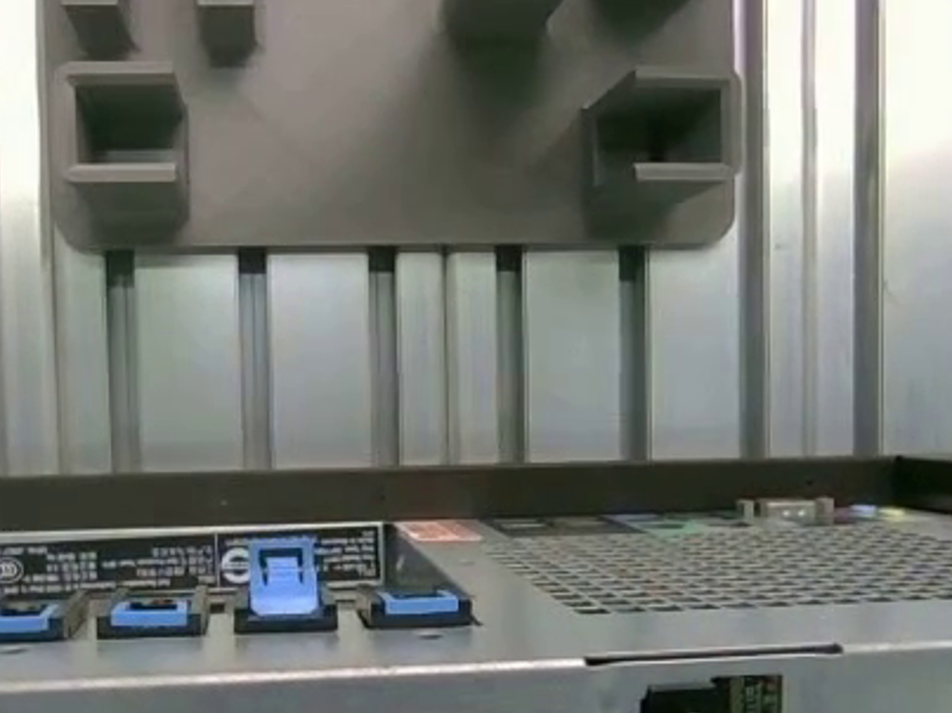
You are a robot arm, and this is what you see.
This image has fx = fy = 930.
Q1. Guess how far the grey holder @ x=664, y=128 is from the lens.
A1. Around 0.27 m.

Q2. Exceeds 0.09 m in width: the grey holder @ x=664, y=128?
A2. No.

